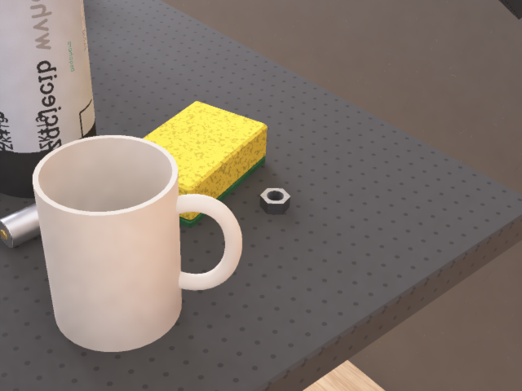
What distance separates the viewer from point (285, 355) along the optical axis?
447 mm

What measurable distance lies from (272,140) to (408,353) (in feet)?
2.653

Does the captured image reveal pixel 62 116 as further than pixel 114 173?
Yes

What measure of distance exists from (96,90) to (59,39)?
0.197 m

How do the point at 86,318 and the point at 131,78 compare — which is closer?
the point at 86,318

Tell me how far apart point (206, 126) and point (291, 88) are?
157mm

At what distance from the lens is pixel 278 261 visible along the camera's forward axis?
515 millimetres

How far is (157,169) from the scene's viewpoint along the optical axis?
44.8 centimetres

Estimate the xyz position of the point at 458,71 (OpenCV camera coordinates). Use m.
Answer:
(0.268, -0.168, 1.033)

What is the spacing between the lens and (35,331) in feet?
1.491

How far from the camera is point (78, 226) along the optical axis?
0.391 meters

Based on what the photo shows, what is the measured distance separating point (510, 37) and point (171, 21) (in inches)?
16.80

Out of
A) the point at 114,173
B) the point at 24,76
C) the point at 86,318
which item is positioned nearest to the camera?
the point at 86,318

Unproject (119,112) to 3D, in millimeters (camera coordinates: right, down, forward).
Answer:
(-124, -73, 669)

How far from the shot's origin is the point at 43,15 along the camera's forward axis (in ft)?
1.602

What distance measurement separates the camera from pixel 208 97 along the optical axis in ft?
2.288

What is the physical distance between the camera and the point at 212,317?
1.542 ft
